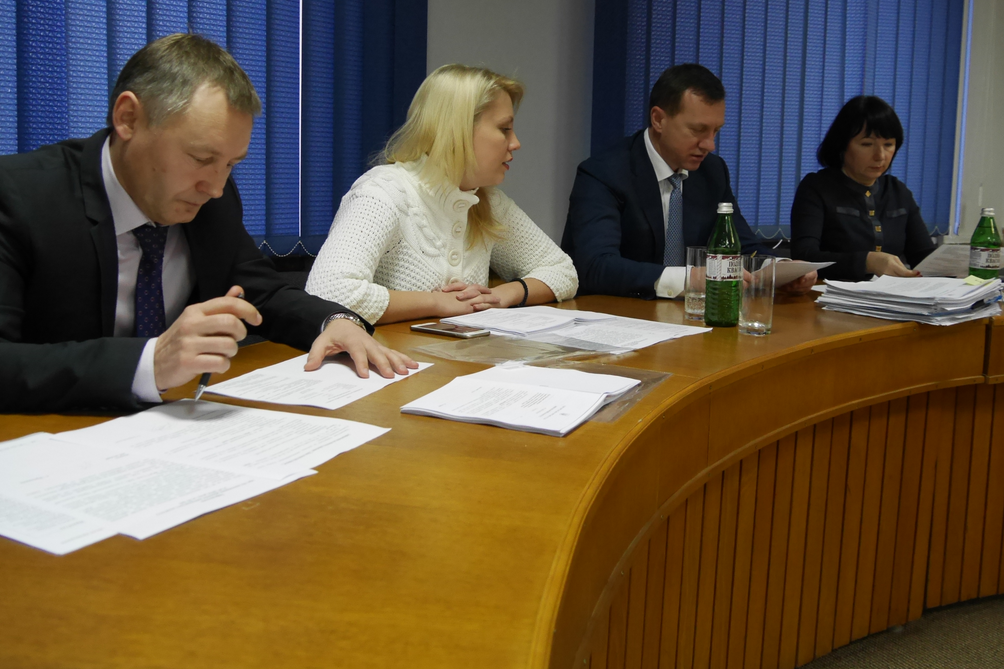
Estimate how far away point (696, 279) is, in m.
1.885
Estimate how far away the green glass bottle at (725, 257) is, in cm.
182.7
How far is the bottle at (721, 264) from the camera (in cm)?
182.7
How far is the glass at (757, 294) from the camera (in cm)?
175.8
